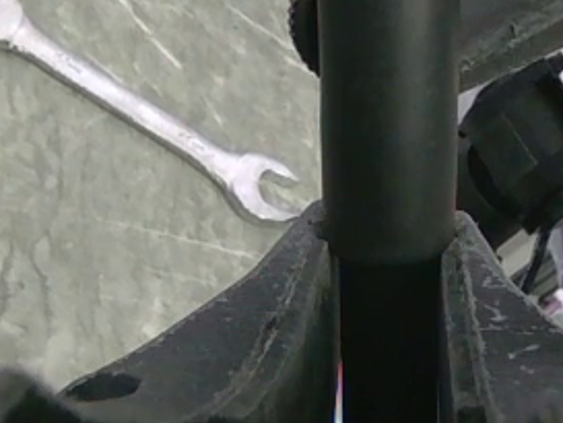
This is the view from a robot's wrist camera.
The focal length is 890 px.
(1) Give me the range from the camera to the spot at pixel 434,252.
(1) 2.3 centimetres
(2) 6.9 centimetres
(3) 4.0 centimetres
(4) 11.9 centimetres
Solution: 4
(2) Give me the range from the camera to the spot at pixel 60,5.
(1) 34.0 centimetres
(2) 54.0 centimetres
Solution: 2
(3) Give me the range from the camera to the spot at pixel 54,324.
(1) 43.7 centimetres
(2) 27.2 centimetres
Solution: 1
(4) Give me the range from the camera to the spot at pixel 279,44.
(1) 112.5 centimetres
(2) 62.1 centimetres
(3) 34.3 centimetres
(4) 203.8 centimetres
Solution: 2
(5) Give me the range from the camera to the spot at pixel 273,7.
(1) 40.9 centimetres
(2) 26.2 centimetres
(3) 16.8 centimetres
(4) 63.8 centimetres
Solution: 4
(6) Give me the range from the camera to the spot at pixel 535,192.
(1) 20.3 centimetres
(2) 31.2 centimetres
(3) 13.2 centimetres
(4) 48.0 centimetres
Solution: 4
